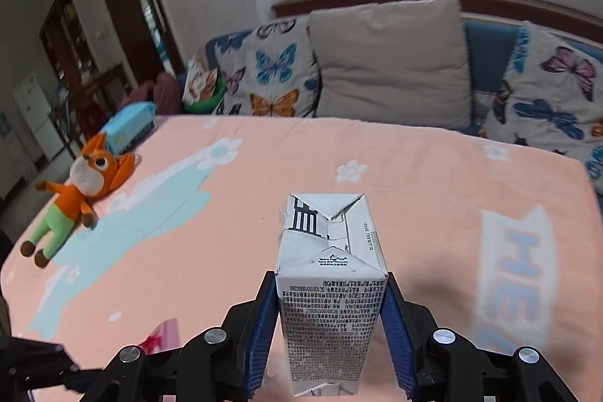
How far should the jaws open to grab the carton? A rough figure will do. Reply in plain English.
=> roughly 4cm
Range to the carton? A rough figure will do. Reply in plain English.
=> Somewhere near 12cm.
Which is at less depth: the blue tissue box or the orange plush toy? Reply in plain English.
=> Closer: the orange plush toy
distance from the orange plush toy at x=83, y=193 to the blue tissue box at x=128, y=131? A rough figure will do. Reply in plain English.
=> Best guess: 21cm.
